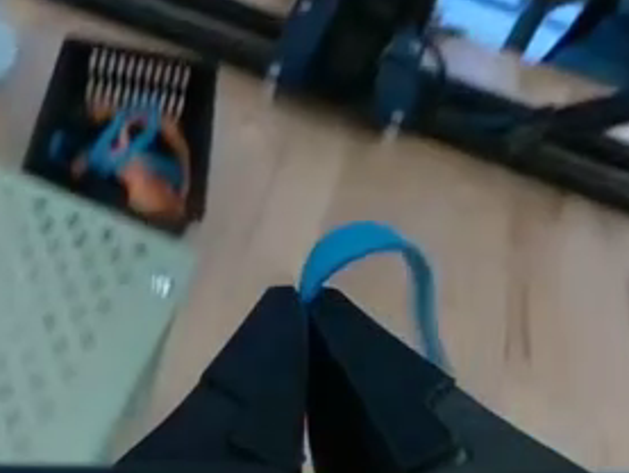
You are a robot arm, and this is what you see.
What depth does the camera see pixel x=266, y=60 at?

62.0 centimeters.

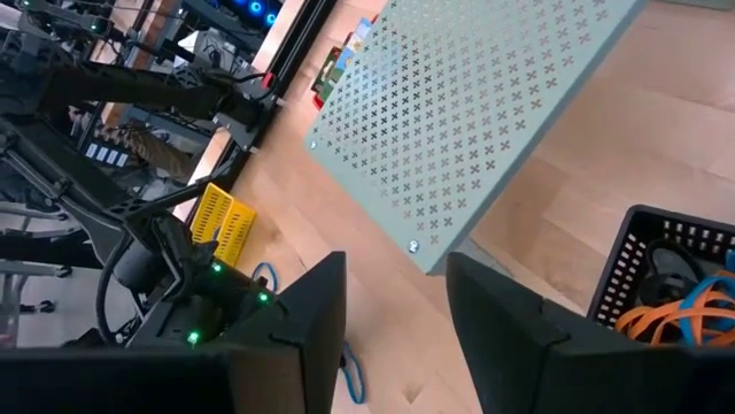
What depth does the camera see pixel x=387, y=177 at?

30.5 centimeters.

